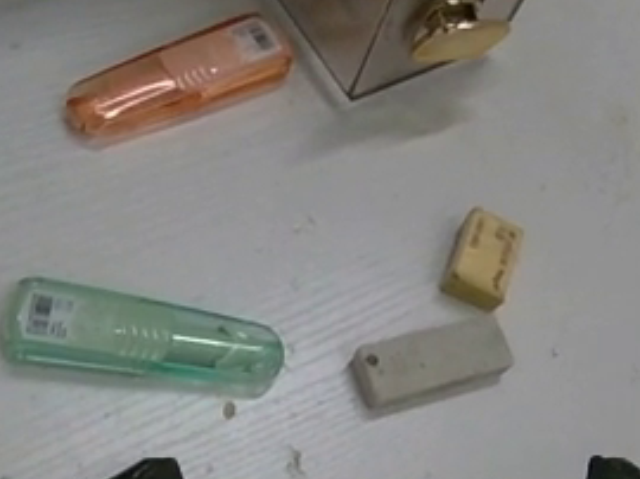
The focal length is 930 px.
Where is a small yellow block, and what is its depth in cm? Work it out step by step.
Location: (489, 243)
Endpoints: (456, 249), (514, 270)
Apparent size = √((514 − 456)² + (270 − 249)²) = 62 px
Actual size ≈ 2.3 cm
Distance = focal length × actual size ÷ apparent size = 930 × 2.3 ÷ 62 = 34.5 cm
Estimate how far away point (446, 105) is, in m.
0.38
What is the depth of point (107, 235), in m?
0.31
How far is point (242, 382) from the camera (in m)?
0.30
